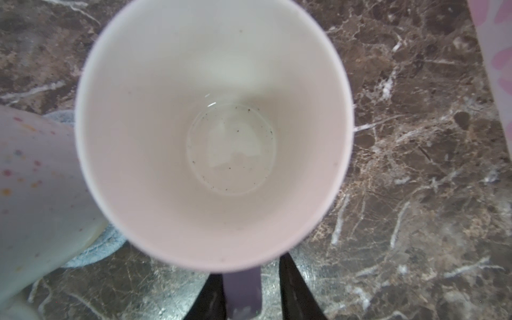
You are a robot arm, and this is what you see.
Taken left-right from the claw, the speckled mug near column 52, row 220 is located 8.7 cm left.
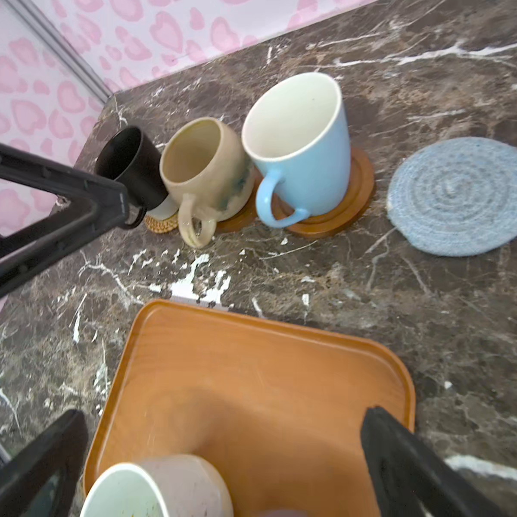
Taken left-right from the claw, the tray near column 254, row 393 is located 3.4 cm right.
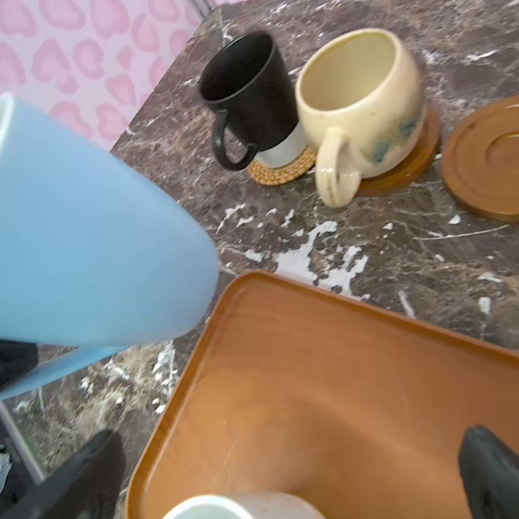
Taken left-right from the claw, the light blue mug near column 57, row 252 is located 7.6 cm left.
